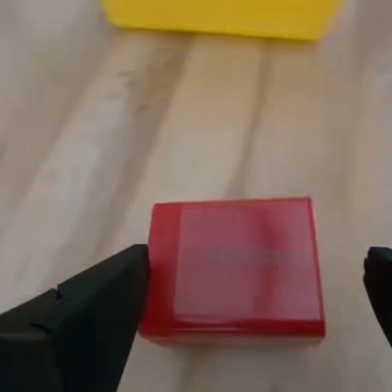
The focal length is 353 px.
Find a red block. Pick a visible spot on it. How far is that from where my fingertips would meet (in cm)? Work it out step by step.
Where the fingertips would meet: pixel (255, 257), depth ≈ 10.9 cm
Red block: pixel (235, 267), depth ≈ 10.3 cm
Ahead = object depth − fingertip depth = 10.3 − 10.9 = -0.6 cm
Right of the fingertips ≈ -0.6 cm
Down from the fingertips ≈ 0.2 cm
Distance = √(ahead² + right² + down²) = √((-0.6)² + (-0.6)² + 0.2²) = 0.9 cm
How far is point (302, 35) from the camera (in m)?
0.197
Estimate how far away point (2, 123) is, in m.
0.162
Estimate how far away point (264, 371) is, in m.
0.115
